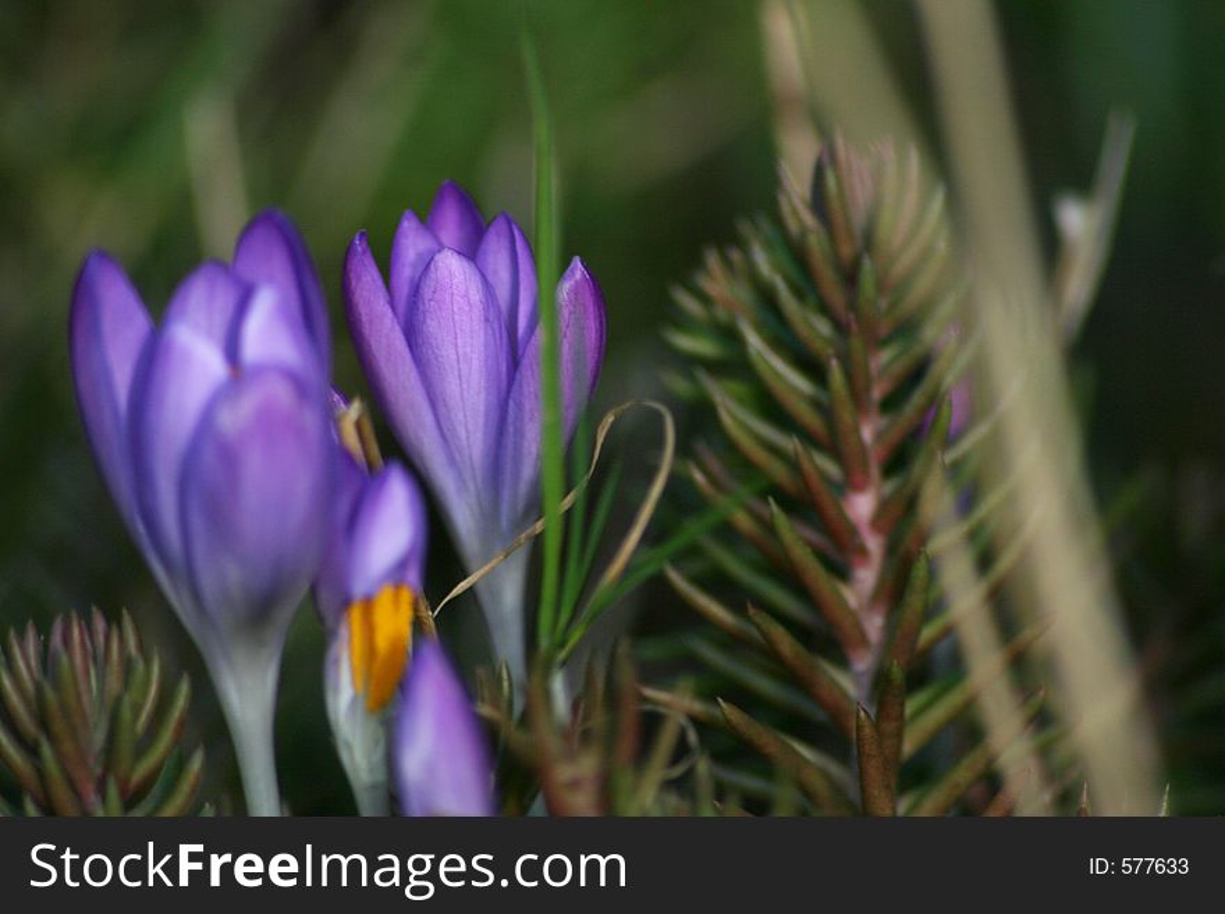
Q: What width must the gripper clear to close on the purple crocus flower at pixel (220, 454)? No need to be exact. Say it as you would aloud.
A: three centimetres
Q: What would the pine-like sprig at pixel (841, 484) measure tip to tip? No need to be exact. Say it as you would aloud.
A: nine centimetres
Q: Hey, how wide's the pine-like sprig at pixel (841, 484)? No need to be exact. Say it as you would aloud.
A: four centimetres
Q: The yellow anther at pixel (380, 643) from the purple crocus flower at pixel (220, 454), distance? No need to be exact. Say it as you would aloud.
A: three centimetres
